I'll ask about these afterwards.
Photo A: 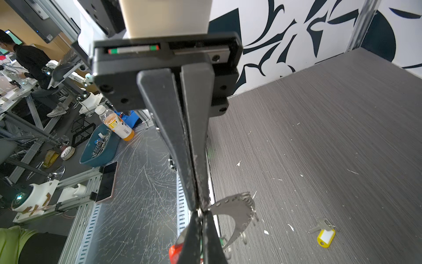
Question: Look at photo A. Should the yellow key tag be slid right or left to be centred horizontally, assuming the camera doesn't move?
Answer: left

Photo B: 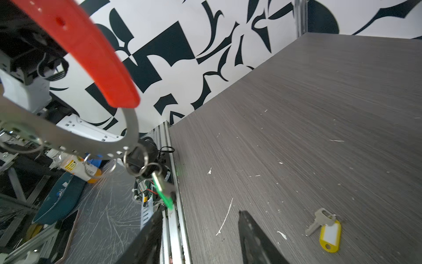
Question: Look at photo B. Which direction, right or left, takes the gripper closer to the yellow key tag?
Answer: right

